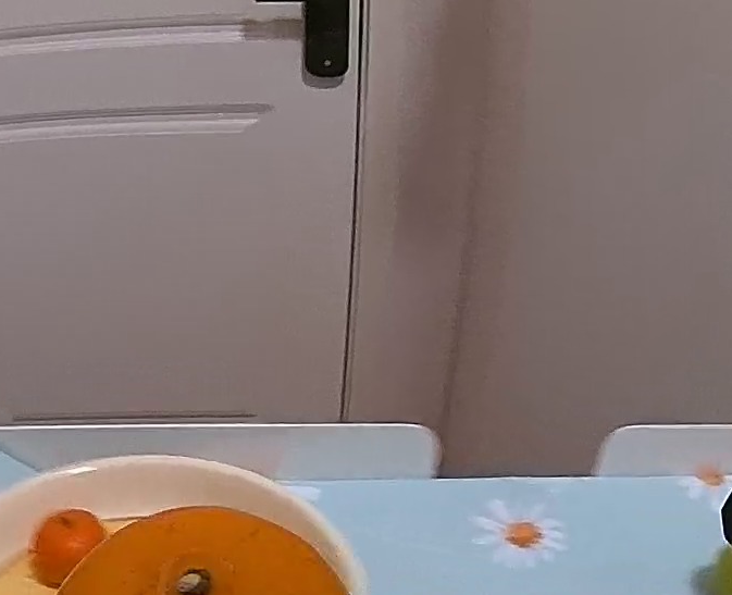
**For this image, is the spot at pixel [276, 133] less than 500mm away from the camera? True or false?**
False

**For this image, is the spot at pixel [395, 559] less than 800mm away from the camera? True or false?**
True

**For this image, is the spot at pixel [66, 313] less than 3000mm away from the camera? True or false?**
True

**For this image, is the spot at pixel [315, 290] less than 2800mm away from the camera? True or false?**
True

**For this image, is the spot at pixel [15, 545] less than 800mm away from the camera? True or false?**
True

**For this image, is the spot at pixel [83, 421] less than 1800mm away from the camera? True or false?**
True

